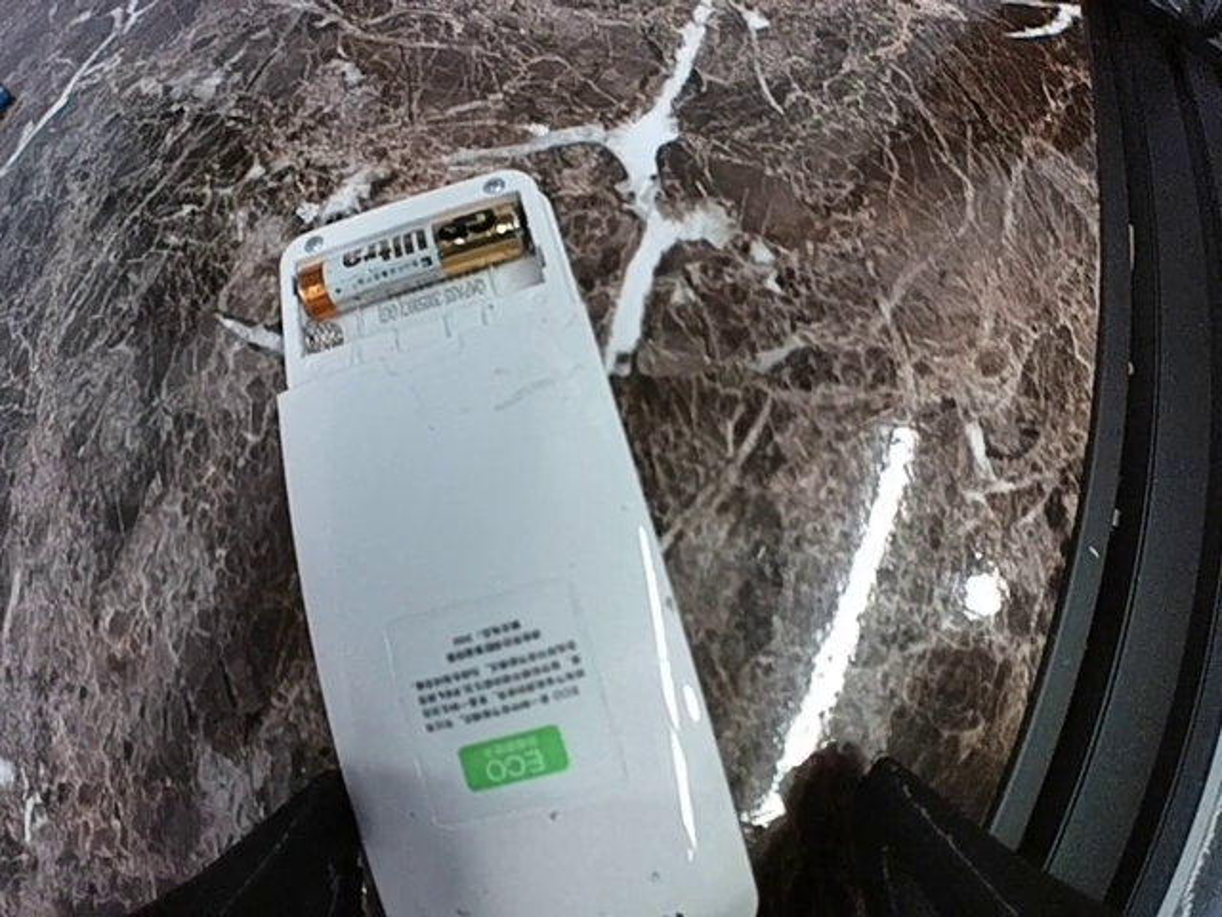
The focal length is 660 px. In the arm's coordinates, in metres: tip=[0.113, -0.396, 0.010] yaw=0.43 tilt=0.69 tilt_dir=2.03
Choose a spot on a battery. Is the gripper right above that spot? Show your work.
Battery: at (396, 262)
Spot straight below the gripper: (609, 807)
Offset right in the picture ≈ -0.037 m
Offset up in the picture ≈ 0.090 m
Picture right, in the arm's axes = (cos(yaw), sin(yaw)) = (cos(0.43), sin(0.43)) = (0.909, 0.417)
Picture up, in the arm's axes = (-sin(yaw), cos(yaw)) = (-0.417, 0.909)
Move = offset right * picture right + offset up * picture up = -0.037 * (0.909, 0.417) + 0.090 * (-0.417, 0.909) = (-0.071, 0.066) m
Target = tip + move = (0.113, -0.396) + (-0.071, 0.066) = (0.042, -0.330) m
Distance to move = sqrt((-0.071)^2 + 0.066^2) = 0.097 m
Lined up (within 0.02 m)? 0.097 >= 0.02, so no
